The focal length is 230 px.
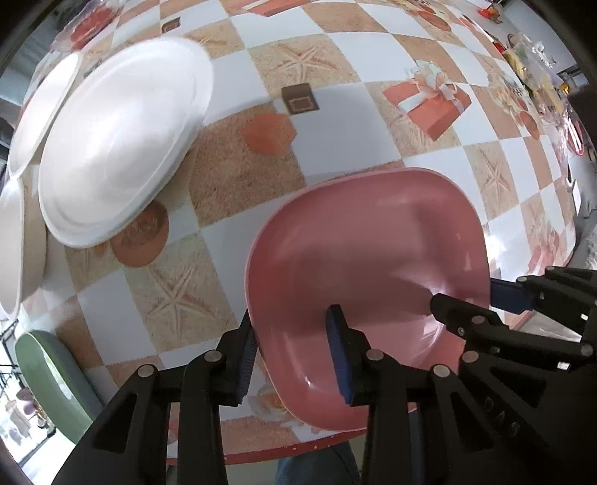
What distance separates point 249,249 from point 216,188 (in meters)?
0.044

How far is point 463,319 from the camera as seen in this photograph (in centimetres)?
9.7

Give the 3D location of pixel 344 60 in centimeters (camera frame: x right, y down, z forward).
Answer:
(3.9, -15.2, 13.1)

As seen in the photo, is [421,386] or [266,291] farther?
[266,291]

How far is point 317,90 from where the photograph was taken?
13.2 cm

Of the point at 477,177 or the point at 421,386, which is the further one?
the point at 477,177

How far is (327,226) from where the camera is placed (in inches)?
4.66

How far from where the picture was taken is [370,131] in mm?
134

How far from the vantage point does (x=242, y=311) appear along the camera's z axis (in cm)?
13.8

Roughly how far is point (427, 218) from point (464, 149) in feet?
0.308

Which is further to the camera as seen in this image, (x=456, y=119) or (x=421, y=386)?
(x=456, y=119)

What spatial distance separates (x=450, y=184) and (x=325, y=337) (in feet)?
0.371

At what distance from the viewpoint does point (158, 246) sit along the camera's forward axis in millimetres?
134

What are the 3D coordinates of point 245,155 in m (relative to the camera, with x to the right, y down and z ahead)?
(-0.031, -0.061, 0.133)

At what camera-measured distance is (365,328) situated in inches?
5.10

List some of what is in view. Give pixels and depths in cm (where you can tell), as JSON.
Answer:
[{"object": "plates", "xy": [119, 142], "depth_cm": 12.2}, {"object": "sage green dish", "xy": [49, 377]}, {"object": "bowl", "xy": [358, 239], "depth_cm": 12.2}]

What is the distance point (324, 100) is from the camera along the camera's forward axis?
5.20 inches

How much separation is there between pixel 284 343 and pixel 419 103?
0.664ft
